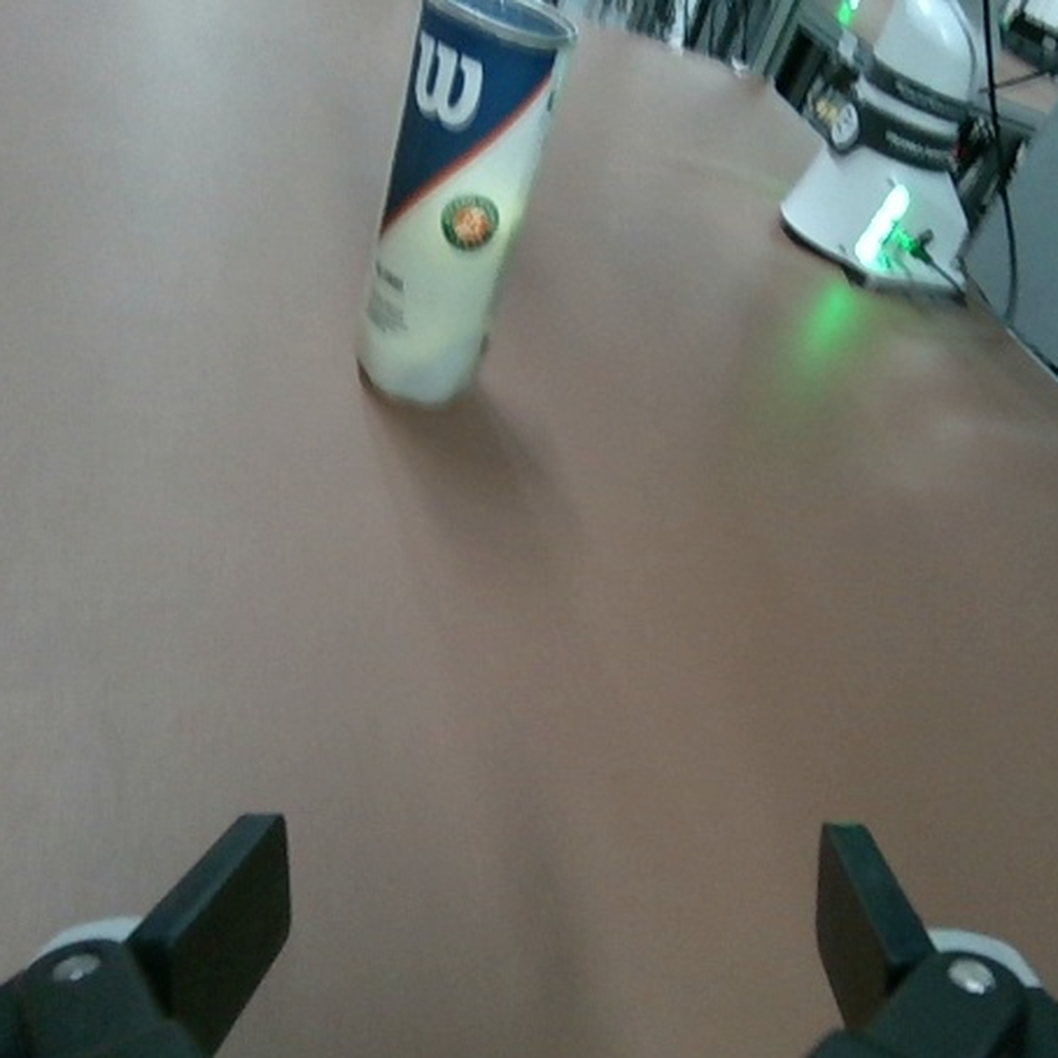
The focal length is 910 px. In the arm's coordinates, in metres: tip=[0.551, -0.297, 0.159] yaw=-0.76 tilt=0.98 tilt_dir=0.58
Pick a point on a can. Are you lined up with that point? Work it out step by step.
Can: at (455, 192)
Spot straight below the gripper: below the picture
Error right in the picture: about -0.058 m
Error up in the picture: about 0.360 m
Picture right, in the arm's axes = (cos(yaw), sin(yaw)) = (cos(-0.76), sin(-0.76)) = (0.725, -0.689)
Picture up, in the arm's axes = (-sin(yaw), cos(yaw)) = (0.689, 0.725)
Move = error right * picture right + error up * picture up = -0.058 * (0.725, -0.689) + 0.360 * (0.689, 0.725) = (0.206, 0.301) m
New position = tip + move = (0.551, -0.297) + (0.206, 0.301) = (0.757, 0.004) m
Length of the move = sqrt(0.206^2 + 0.301^2) = 0.365 m
Lined up (within 0.02 m)? 0.365 >= 0.02, so no
